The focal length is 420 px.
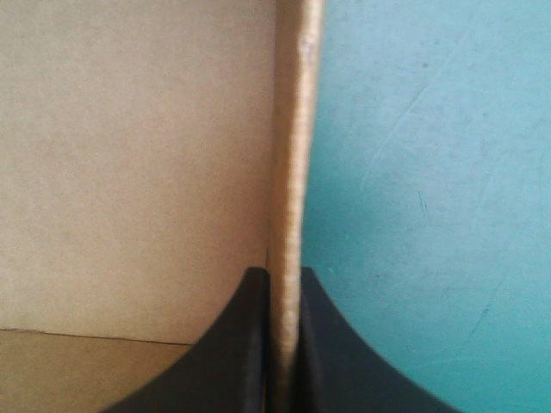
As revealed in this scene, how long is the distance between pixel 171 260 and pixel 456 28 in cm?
14.3

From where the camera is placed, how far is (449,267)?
0.178m

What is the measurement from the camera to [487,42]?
0.162 metres

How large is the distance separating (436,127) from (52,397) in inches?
6.96

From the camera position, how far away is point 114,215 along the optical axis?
17.2 centimetres

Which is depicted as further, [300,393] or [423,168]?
[423,168]

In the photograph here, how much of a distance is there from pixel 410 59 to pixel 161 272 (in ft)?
0.428

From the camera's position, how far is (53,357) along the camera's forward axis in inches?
6.77

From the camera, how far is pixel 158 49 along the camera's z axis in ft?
0.529

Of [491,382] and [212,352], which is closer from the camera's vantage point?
[212,352]

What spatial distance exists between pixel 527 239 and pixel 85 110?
0.602 feet

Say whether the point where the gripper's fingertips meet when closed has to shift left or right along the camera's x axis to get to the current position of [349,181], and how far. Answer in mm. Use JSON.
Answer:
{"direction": "right", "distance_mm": 29}

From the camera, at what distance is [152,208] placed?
0.561 ft

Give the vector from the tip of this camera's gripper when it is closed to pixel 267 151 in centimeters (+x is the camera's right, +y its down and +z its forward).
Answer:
(-0.4, -4.6, 4.3)

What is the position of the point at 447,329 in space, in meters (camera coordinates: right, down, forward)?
(0.074, 0.061, 0.183)

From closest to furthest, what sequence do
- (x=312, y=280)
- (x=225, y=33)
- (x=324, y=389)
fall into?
(x=324, y=389), (x=312, y=280), (x=225, y=33)

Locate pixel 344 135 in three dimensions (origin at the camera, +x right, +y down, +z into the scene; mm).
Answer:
(28, -20, 171)

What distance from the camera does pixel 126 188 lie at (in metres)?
0.170

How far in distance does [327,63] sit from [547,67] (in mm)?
83

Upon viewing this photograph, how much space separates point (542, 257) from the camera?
176 mm

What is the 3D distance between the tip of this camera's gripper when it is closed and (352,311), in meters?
0.072

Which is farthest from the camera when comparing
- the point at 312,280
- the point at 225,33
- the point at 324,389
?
the point at 225,33

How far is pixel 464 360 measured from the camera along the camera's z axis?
0.606 feet

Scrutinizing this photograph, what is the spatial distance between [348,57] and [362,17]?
0.050ft

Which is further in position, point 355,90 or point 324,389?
point 355,90

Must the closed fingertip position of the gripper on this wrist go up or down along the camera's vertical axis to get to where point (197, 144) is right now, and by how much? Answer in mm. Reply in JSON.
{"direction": "up", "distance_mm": 49}

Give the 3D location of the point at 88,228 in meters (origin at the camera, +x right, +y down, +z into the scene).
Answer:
(-0.076, 0.017, 0.174)
